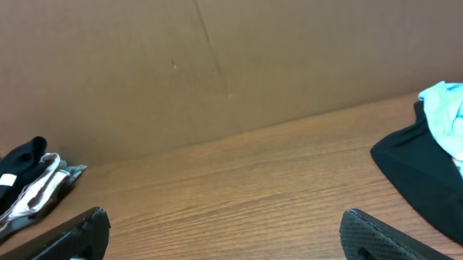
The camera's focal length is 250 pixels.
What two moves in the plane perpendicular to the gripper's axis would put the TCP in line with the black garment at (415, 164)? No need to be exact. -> Move 11 inches to the right and 5 inches down.
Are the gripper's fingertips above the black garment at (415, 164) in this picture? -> No.
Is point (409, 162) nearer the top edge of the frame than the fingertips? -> Yes.
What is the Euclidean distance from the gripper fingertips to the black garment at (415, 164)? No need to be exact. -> The gap is 15 inches.
